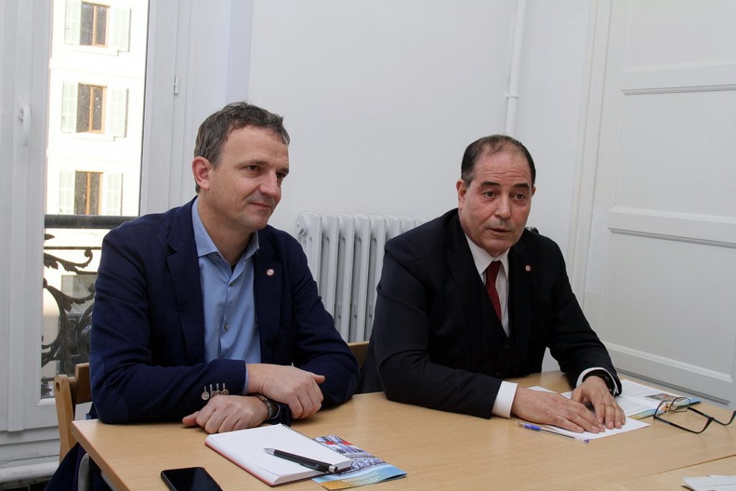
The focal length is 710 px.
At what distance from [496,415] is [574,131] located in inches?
96.6

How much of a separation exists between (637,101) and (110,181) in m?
2.54

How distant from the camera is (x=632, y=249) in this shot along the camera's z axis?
3557mm

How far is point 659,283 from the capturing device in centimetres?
343

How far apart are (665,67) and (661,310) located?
117cm

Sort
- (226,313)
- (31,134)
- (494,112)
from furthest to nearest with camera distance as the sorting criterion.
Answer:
(494,112), (31,134), (226,313)

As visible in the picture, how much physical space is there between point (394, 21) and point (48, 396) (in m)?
2.39

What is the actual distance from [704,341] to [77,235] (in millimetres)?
2809

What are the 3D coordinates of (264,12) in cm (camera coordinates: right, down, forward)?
(-46, -105, 318)

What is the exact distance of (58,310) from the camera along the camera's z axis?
116 inches

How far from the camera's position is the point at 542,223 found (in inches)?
158

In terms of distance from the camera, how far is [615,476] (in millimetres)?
1413

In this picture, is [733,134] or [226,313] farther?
[733,134]

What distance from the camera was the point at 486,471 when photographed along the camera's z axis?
4.55ft

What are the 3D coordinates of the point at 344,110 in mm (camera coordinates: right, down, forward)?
(-115, -663, 3479)

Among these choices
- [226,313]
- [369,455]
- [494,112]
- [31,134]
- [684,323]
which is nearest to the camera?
[369,455]

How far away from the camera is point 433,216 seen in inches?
150

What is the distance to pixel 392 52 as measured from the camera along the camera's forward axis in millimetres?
3617

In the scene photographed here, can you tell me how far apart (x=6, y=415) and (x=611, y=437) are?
7.68 feet

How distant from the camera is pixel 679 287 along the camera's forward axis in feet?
11.0

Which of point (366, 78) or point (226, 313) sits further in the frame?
point (366, 78)

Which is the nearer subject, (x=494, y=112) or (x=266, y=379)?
(x=266, y=379)

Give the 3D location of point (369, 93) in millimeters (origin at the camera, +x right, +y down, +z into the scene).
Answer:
(9, -760, 3557)
